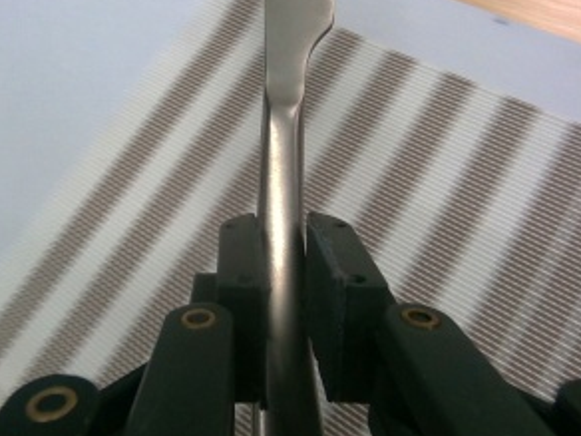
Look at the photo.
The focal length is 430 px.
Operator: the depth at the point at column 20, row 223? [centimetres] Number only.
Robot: 15
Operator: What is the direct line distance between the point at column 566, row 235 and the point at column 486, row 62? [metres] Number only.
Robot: 0.07
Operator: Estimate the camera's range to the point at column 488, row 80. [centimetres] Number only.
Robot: 16
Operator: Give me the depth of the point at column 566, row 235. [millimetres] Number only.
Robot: 145
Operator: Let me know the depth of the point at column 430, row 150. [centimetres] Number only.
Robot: 16
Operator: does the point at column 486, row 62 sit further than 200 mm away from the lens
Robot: No.
